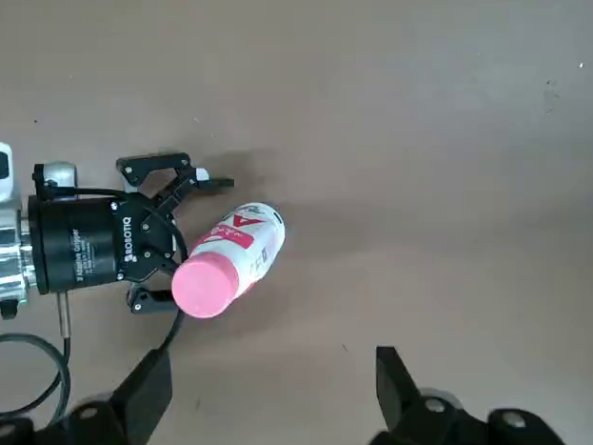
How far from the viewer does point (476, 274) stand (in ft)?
1.358

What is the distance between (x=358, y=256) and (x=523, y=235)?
0.181 m

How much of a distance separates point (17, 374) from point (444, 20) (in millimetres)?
662

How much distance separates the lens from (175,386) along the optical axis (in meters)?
0.468

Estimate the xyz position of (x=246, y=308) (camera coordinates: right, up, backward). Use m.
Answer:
(-0.060, -0.103, -0.441)

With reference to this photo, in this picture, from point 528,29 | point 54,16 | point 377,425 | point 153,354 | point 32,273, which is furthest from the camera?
point 377,425

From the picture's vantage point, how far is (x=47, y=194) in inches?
11.17

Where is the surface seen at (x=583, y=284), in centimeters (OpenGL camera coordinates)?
(32.0, -6.9, -40.7)

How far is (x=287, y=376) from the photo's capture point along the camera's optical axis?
454 mm

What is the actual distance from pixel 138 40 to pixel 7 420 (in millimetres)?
401

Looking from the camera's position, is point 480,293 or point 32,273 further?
point 480,293

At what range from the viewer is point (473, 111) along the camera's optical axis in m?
0.383

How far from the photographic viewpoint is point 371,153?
0.399m

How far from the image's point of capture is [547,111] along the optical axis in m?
0.378

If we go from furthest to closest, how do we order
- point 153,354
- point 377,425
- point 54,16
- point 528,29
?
point 377,425 > point 54,16 > point 528,29 > point 153,354

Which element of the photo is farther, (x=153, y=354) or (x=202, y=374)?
(x=202, y=374)

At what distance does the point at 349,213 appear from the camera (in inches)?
16.23

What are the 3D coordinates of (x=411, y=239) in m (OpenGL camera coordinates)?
(0.129, -0.019, -0.412)

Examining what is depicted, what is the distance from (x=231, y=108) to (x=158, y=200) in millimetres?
145

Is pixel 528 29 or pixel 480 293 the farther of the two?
pixel 480 293

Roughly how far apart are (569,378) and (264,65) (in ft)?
1.637

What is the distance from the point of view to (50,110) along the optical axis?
0.416m

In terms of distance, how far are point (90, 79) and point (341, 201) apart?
0.310 meters
